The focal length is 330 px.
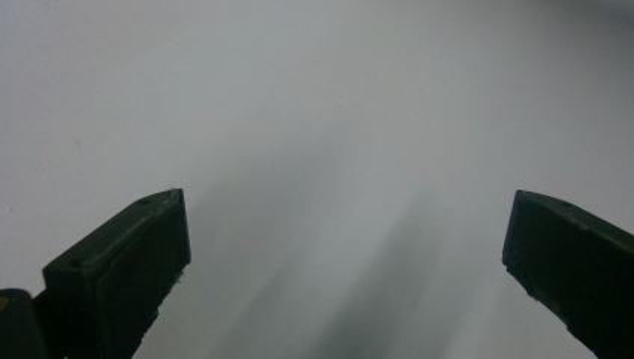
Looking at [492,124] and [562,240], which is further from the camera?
[492,124]

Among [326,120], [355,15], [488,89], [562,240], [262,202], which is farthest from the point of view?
[355,15]

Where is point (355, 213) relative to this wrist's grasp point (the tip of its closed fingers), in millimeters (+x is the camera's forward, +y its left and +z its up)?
(42, -9, -9)

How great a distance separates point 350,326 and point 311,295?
0.065ft

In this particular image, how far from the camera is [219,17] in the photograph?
0.226 metres

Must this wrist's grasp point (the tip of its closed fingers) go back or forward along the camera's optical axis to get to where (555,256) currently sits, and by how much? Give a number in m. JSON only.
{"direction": "back", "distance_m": 0.038}

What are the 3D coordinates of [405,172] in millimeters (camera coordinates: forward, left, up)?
(169, -46, 4)

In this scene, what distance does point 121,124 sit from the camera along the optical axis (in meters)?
0.173

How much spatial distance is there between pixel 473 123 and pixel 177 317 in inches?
7.16

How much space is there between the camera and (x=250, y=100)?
18.8 centimetres

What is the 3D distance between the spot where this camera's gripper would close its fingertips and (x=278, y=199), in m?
0.051

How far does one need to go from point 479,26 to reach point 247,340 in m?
0.257

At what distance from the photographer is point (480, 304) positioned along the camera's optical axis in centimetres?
13.7

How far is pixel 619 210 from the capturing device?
166 millimetres

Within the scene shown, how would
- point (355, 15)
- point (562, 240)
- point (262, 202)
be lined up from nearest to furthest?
1. point (562, 240)
2. point (262, 202)
3. point (355, 15)

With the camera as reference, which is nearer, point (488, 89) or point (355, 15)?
point (488, 89)

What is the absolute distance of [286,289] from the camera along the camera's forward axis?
0.445 feet

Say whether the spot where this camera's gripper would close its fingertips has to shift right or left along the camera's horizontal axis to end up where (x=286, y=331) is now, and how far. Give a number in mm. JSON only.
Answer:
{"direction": "left", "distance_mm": 22}

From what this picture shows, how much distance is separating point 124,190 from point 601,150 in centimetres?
25.9

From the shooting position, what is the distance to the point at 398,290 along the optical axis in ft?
0.453

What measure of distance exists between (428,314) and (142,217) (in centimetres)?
11.6

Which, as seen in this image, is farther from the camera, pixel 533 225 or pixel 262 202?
pixel 262 202

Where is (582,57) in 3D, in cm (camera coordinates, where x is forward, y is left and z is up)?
(22.9, -18.9, 8.7)

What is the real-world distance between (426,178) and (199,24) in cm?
18.1

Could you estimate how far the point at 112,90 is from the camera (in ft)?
0.608

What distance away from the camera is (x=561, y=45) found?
234 millimetres

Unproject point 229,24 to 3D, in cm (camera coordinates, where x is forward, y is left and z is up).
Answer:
(22.2, 6.0, 10.7)
